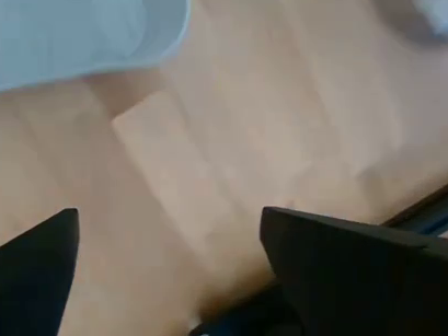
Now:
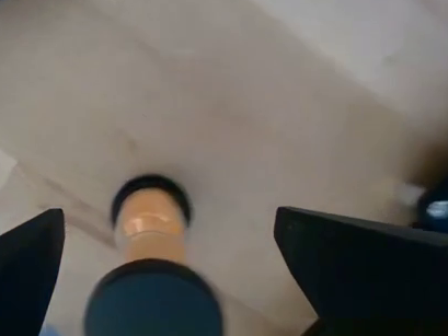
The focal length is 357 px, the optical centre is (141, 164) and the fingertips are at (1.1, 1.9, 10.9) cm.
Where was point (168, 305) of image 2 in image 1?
out of view
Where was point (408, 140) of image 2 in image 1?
[202, 287]
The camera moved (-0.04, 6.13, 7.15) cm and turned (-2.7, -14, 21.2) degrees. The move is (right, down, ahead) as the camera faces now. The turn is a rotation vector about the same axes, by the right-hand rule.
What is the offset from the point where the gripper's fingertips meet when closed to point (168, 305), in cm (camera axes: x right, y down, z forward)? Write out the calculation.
Same point in image 1: out of view, so can't triangulate
Depth by eye ≈ 10.4 cm
Right of the camera = (x − centre x) × depth / focal length = (168 − 141) × 10.4 / 357 = 0.8 cm
Down from the camera = (y − centre y) × depth / focal length = (305 − 164) × 10.4 / 357 = 4.1 cm
From the fingertips = (right, down, depth) − fingertips = (0.8, 4.1, 10.4) − (1.1, 1.9, 10.9) = (-0.3, 2.2, -0.5) cm
Between the fingers? no
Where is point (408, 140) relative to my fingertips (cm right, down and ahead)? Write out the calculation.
Same point in image 1: (202, 287)
Lens distortion: small
Corrected for the turn = (202, 287) rotated by (2.7, 14, -21.2) degrees = (336, 230)
Shift in y = 230 − 140 = 90 px
Pixels from centre = 230 − 164 = 66 px
Depth = (focal length × move down − pixels from centre × move ahead) / shift = (357 × 6.13 − 66 × 7.15) / 90 = (2188.41 − 471.9) / 90 = 1716.51 / 90 = 19.1 cm
Right of the camera ≈ 14.5 cm
Down from the camera ≈ -1.3 cm
From the fingertips = (right, down, depth) − fingertips = (14.5, -1.3, 19.1) − (1.1, 1.9, 10.9) = (13.4, -3.2, 8.2) cm
Between the fingers? no
